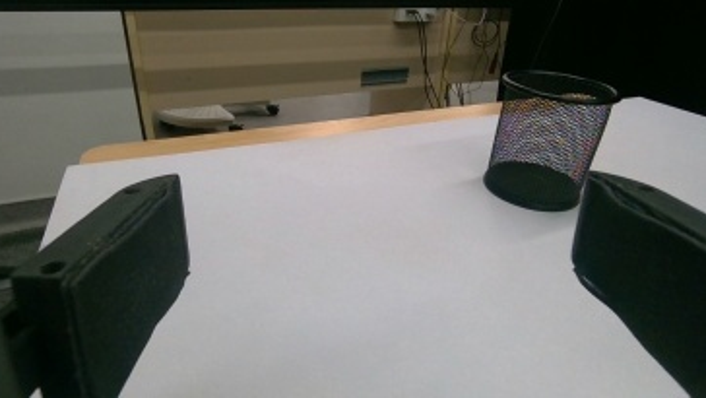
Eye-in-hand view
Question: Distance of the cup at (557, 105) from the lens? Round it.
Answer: around 31 centimetres

